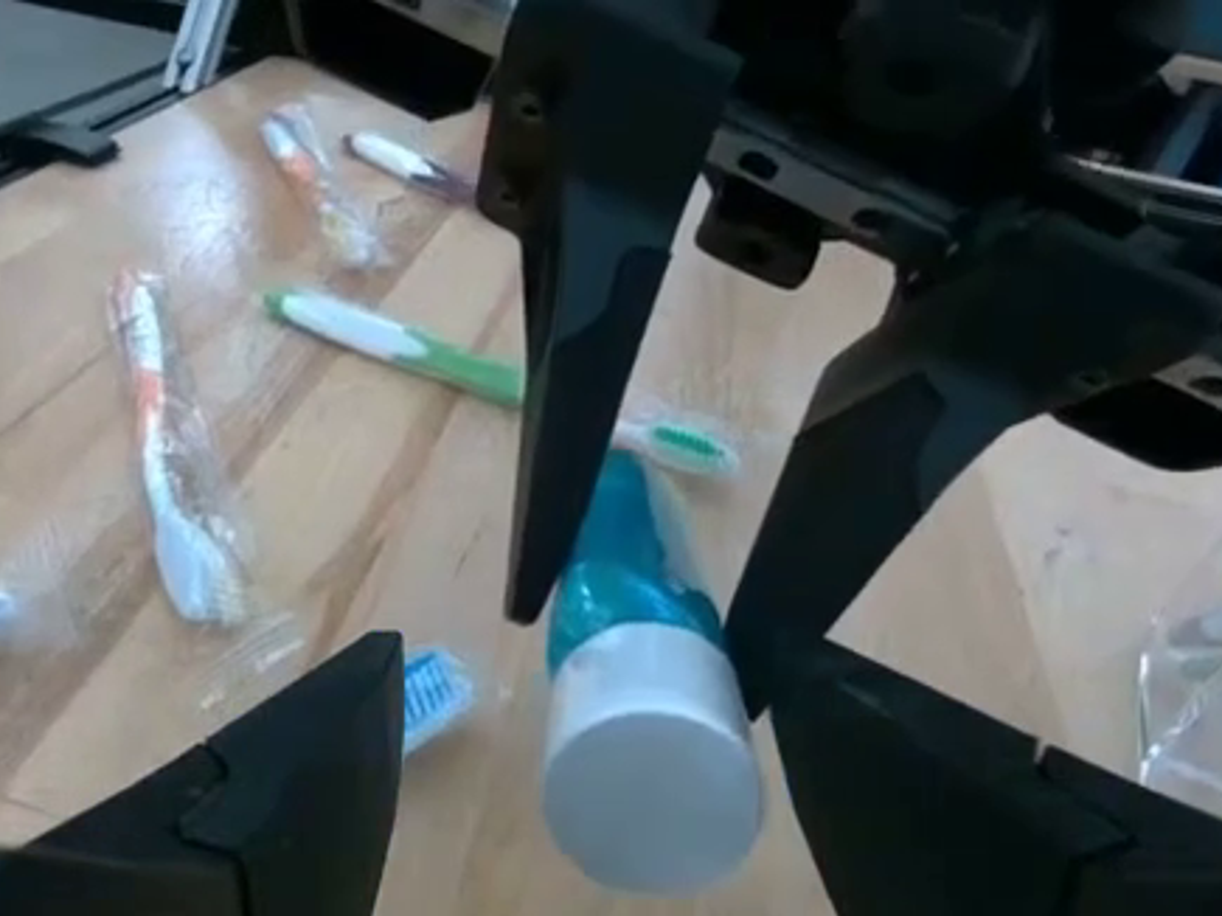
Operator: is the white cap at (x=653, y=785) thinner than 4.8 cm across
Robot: yes
